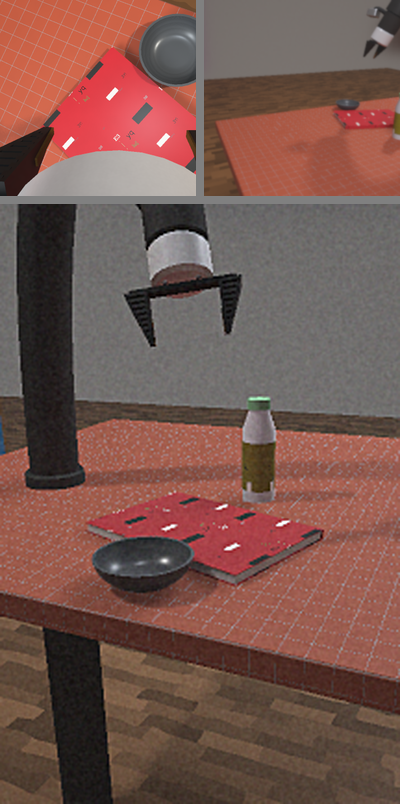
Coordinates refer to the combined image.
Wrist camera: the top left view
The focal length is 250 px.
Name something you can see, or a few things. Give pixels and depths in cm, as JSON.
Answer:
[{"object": "book", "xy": [124, 115], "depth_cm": 34.3}, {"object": "bowl", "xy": [177, 49], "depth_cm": 34.1}]

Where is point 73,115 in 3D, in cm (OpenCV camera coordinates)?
(-3.5, 2.5, 35.9)

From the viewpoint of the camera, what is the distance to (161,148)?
328mm

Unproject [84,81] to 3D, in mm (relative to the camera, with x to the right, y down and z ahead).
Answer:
(-19, -24, 359)

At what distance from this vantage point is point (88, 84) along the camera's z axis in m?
0.36

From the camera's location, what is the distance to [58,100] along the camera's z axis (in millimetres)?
379

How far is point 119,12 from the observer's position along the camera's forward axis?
1.209ft

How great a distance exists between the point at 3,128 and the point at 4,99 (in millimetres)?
45

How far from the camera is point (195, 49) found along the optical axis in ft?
1.10

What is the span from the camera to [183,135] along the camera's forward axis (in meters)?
0.32

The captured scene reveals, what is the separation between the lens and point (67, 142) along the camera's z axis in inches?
14.08

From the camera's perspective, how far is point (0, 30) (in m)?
0.41
